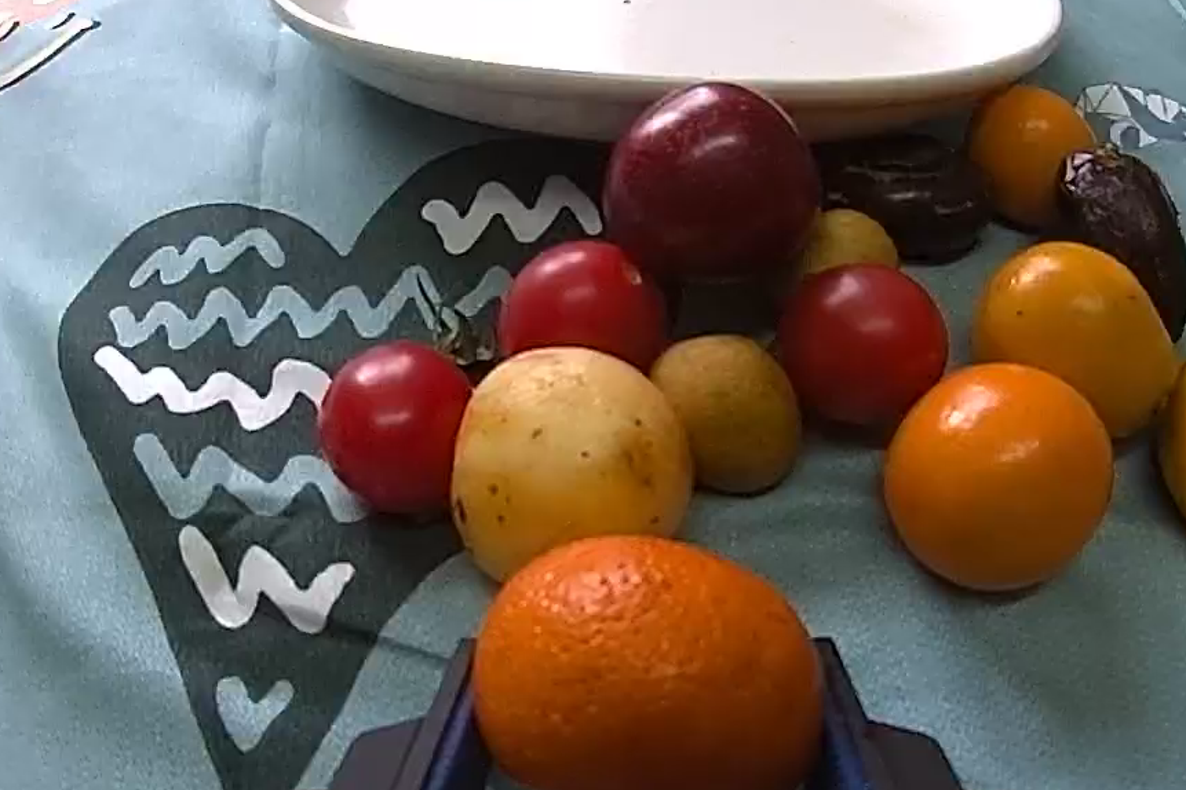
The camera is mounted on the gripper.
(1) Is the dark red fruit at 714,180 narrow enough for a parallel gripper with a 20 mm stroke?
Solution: no
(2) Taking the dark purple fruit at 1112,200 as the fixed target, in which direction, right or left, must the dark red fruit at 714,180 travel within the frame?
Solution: right
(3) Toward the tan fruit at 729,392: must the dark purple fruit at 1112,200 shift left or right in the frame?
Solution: left
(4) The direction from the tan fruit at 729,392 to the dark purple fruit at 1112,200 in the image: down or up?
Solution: up
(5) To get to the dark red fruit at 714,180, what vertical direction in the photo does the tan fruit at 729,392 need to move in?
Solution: up
